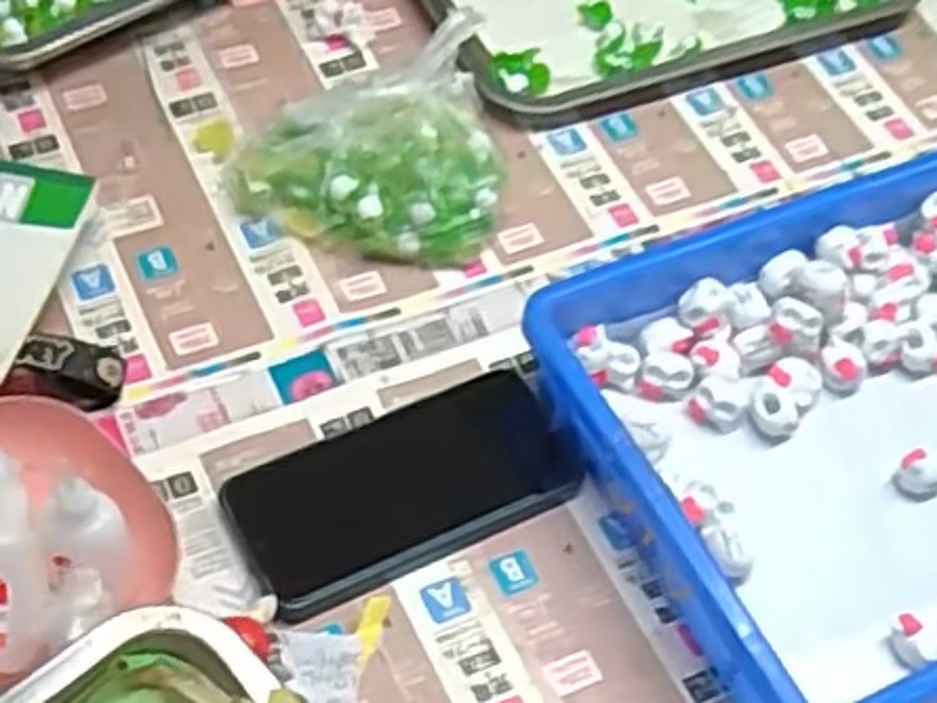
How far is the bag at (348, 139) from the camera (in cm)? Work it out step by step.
Edge pixels: (225, 166), (505, 166)
Real span ≈ 15.5 cm
Apparent span = 505 − 225 = 280 px
Focal length ≈ 1200 px
Depth = focal length × real span / apparent span = 1200 × 15.5 / 280 = 66.4 cm
